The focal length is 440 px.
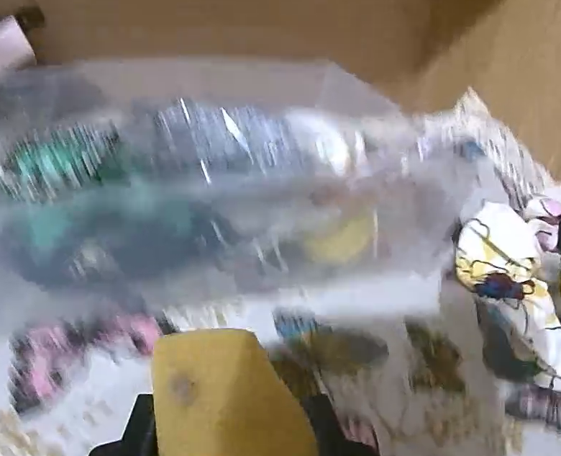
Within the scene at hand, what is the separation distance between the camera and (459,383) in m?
0.197

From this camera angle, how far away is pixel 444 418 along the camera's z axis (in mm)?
178

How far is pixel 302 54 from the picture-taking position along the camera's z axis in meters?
0.453

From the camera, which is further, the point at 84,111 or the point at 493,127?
the point at 493,127

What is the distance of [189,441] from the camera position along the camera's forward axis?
8.7 centimetres

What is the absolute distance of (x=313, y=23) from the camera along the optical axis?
1.430 ft

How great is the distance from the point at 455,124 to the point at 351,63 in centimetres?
13.5

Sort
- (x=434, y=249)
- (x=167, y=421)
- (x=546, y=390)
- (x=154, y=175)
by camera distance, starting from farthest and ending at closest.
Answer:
(x=434, y=249) > (x=546, y=390) > (x=154, y=175) > (x=167, y=421)

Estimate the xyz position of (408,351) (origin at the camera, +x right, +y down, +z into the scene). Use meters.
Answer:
(0.065, 0.059, 0.209)

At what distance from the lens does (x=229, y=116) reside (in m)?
0.188

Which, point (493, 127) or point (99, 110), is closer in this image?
point (99, 110)

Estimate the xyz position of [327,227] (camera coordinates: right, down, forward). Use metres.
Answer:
(0.022, -0.001, 0.209)

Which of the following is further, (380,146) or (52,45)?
(52,45)

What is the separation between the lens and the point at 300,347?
0.645 ft

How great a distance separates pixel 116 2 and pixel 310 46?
0.677 feet

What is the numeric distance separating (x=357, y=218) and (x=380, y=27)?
353 millimetres

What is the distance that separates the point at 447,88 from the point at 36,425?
509 mm

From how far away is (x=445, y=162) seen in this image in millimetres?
227

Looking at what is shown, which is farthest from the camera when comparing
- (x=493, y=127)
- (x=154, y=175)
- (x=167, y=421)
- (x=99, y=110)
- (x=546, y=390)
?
(x=493, y=127)

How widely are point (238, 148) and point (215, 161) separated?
0.012 m

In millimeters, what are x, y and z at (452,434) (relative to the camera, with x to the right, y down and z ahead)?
(79, 88, 171)

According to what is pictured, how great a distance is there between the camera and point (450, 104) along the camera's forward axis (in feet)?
1.567

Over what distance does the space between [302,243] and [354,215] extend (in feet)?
0.094
